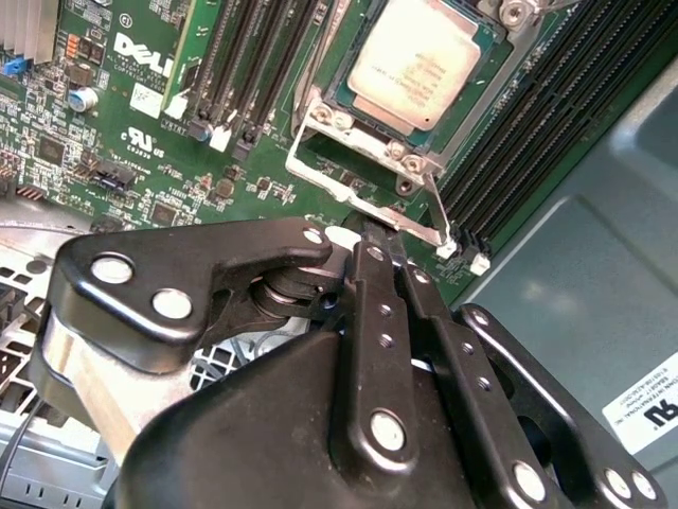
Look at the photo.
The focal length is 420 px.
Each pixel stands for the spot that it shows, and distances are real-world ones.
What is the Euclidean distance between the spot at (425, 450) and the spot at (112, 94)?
It comes to 192 mm.

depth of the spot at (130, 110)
Estimated at 189 mm.

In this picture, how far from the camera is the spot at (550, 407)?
About 96 mm from the camera.

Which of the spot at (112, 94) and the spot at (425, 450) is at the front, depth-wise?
The spot at (425, 450) is closest.

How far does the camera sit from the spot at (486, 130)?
Around 186 mm.

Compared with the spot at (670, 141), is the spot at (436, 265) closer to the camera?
no

